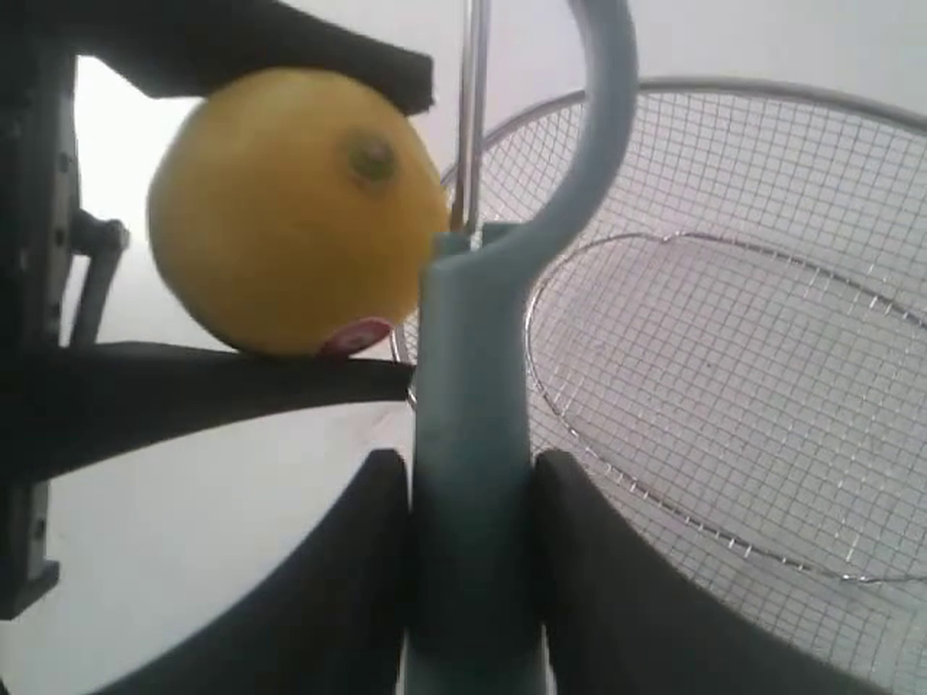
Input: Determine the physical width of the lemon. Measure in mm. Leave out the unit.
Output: 56
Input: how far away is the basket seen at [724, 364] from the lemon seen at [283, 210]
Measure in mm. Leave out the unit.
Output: 260
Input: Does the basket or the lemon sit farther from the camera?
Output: basket
